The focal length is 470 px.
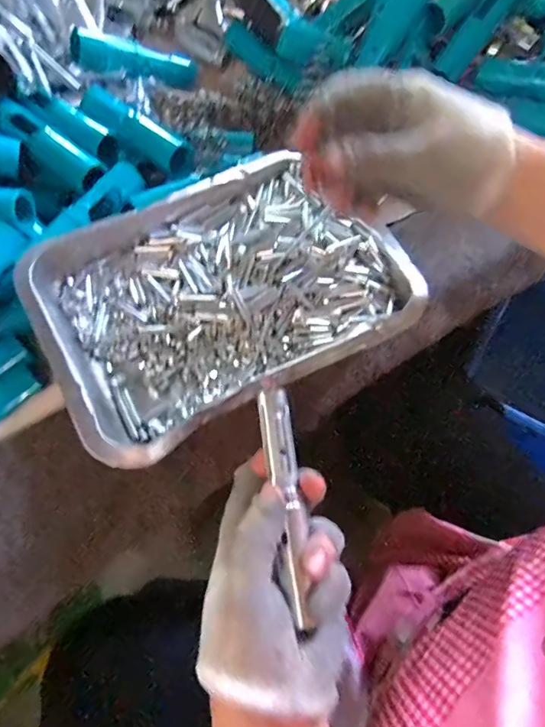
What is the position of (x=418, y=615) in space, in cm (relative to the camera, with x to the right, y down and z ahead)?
(13.2, 22.7, 42.1)

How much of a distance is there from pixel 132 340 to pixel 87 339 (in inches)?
1.19

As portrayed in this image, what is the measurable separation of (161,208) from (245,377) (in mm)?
154

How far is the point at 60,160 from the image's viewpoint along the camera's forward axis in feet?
1.248

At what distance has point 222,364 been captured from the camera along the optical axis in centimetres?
32.8

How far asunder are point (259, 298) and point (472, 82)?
0.345 metres

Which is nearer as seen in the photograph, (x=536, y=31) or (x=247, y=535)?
(x=247, y=535)

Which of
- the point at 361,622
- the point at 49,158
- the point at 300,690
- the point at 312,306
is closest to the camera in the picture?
the point at 300,690

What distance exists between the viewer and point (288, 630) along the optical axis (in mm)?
232

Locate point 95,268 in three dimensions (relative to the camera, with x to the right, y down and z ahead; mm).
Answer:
(-130, -70, 344)

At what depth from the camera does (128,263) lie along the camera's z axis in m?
0.346

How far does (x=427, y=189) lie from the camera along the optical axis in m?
0.263

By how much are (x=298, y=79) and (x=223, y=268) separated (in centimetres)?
24.5

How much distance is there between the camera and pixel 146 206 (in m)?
0.361

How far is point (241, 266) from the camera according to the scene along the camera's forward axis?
0.348m

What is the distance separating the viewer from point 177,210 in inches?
14.33

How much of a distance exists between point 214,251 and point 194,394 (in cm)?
11.2

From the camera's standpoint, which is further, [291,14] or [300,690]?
[291,14]

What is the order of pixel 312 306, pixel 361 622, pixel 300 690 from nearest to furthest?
pixel 300 690 → pixel 312 306 → pixel 361 622

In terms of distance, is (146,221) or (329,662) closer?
(329,662)

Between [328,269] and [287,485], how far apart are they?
169 mm

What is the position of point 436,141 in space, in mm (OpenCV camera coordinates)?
(86, -117, 245)

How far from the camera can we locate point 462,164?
25.1cm
